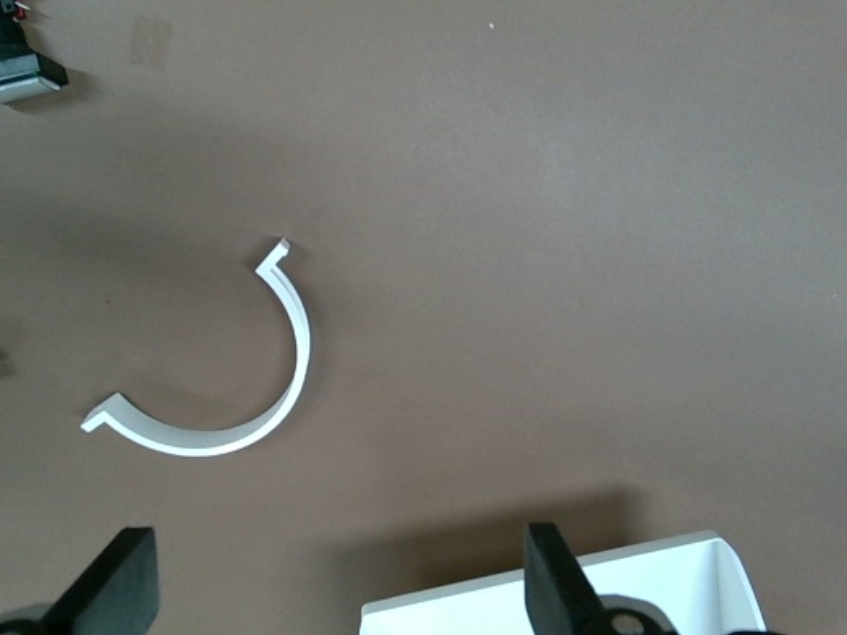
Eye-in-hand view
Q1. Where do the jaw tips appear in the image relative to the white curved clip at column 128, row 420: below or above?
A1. Below.

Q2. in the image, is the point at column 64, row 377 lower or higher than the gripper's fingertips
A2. Higher.

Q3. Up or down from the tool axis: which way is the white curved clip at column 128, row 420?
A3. Down.

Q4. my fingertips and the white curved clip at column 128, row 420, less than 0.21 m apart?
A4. No.

